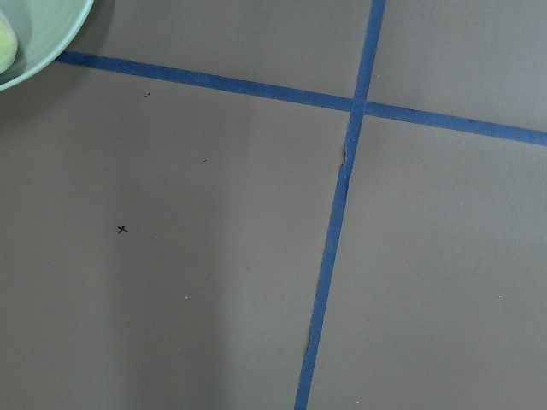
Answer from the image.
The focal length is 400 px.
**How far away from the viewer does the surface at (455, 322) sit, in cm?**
About 32.5 centimeters.

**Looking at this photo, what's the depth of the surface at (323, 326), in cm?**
I'd estimate 32.4 centimeters.

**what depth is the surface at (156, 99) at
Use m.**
The depth is 0.301 meters.

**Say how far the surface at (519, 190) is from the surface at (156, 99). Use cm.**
29.1 centimeters or so.

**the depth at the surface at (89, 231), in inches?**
Around 12.3 inches.

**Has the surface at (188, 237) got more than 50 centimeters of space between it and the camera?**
No.

